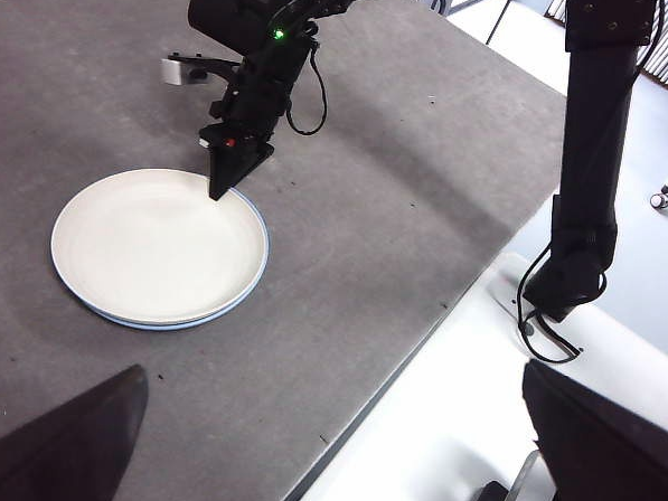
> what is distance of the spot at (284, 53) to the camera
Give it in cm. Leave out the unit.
48.3
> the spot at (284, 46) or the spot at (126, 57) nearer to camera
spot at (284, 46)
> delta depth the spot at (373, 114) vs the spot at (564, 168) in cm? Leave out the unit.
27.2
